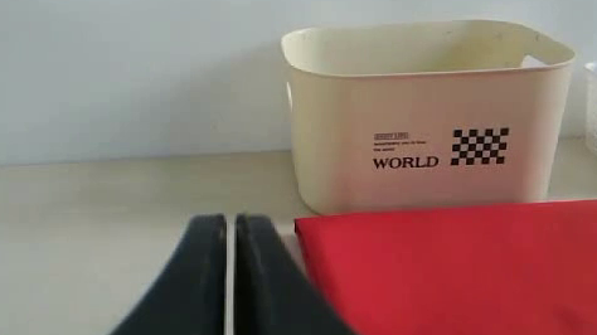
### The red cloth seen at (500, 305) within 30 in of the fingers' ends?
Yes

